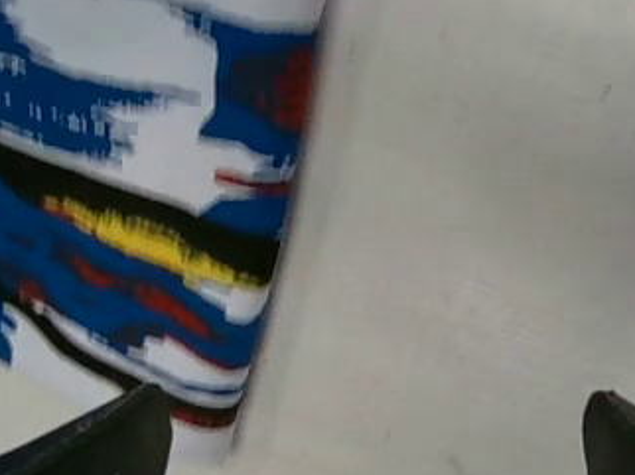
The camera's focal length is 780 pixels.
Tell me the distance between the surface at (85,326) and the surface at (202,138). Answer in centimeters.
8.8 cm
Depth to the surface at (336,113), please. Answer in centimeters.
26.3 cm
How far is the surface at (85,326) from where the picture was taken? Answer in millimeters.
301 mm
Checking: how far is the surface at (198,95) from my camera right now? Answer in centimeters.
26.8 cm
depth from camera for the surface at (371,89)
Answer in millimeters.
257 mm
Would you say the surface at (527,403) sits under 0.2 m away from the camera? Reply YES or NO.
NO
